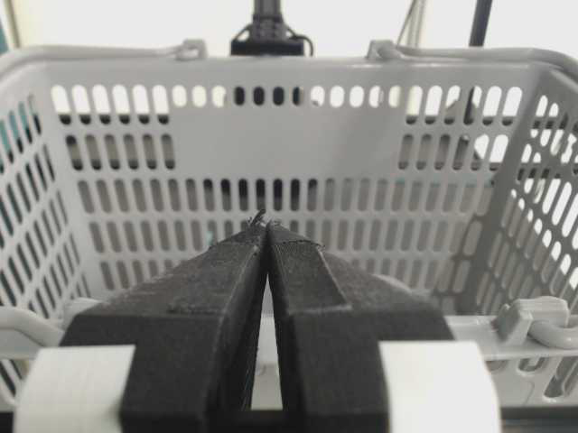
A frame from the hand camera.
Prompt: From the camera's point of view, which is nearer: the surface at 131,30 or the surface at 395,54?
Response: The surface at 395,54.

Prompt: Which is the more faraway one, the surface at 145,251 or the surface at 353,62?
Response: The surface at 145,251.

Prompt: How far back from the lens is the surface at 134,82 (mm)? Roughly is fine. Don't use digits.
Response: Four hundred fifty-one millimetres.

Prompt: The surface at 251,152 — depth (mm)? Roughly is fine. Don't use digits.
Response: Five hundred nine millimetres.

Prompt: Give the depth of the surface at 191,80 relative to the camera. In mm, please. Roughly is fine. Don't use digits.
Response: Four hundred fifty-one millimetres.

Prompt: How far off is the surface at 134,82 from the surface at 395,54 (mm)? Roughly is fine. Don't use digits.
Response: Two hundred five millimetres.

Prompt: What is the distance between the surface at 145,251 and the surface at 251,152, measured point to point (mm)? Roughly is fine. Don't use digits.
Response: One hundred forty-four millimetres.

